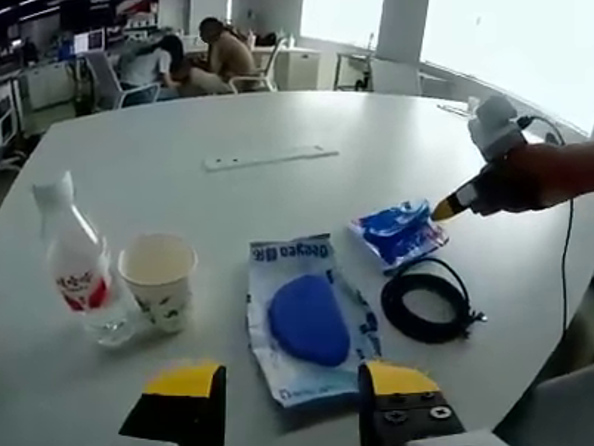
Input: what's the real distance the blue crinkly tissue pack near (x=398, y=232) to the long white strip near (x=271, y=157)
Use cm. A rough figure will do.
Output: 33cm
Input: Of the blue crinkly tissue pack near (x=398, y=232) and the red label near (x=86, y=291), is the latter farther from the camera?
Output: no
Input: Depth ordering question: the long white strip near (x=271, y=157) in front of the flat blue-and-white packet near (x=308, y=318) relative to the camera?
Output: no
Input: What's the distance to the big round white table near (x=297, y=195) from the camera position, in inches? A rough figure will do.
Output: 20in
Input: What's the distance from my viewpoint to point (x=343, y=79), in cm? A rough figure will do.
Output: 313cm
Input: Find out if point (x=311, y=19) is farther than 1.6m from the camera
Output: yes
